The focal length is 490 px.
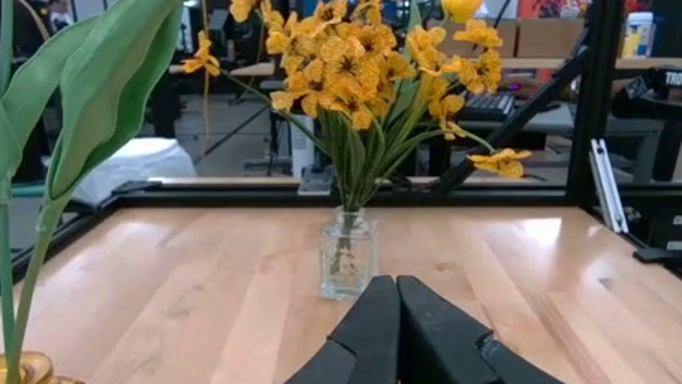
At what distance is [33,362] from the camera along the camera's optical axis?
23.5cm

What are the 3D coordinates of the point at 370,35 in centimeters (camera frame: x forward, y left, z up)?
(36.8, -2.2, 11.6)

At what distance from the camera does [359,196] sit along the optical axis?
0.45m

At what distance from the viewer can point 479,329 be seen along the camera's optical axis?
0.08m

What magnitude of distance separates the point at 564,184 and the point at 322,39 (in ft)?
1.97

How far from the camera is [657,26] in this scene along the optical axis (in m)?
3.12

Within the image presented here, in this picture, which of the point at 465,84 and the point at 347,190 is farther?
the point at 347,190

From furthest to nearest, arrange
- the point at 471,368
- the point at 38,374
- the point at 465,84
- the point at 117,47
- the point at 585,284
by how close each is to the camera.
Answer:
the point at 585,284
the point at 465,84
the point at 38,374
the point at 117,47
the point at 471,368

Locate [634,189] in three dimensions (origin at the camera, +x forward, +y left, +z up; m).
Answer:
(0.797, -0.491, 0.005)

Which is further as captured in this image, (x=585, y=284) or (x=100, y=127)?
(x=585, y=284)

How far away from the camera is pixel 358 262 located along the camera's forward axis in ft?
1.56

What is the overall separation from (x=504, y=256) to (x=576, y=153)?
27.8 cm

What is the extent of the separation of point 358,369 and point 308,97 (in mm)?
317

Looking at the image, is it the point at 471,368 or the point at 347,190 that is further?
the point at 347,190

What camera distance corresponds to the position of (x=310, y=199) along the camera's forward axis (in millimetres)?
768

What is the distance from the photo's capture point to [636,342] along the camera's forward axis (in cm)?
40.5

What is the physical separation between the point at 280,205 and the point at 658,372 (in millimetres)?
546

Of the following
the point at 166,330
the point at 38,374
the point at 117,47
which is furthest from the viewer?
the point at 166,330

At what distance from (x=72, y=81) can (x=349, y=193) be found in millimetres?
306

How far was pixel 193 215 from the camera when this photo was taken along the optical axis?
2.391 feet

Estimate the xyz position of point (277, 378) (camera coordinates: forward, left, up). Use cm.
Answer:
(37.0, 5.0, -14.6)

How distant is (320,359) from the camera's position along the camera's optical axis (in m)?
0.07

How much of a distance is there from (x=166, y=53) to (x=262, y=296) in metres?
0.36
